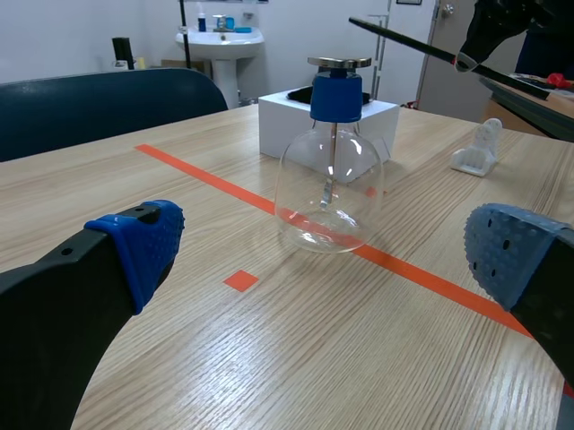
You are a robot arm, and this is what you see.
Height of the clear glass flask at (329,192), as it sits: 10 centimeters
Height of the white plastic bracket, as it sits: 6 centimeters
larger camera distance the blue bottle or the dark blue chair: the blue bottle
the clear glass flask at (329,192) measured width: 9 centimeters
